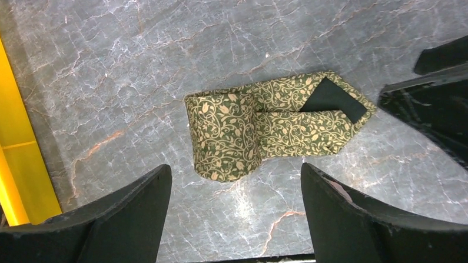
The side offset from the fingertips to the yellow tray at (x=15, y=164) works out to 9.2 inches left.
Looking down the gripper's axis, the fingertips are behind the yellow tray by 2.7 inches.
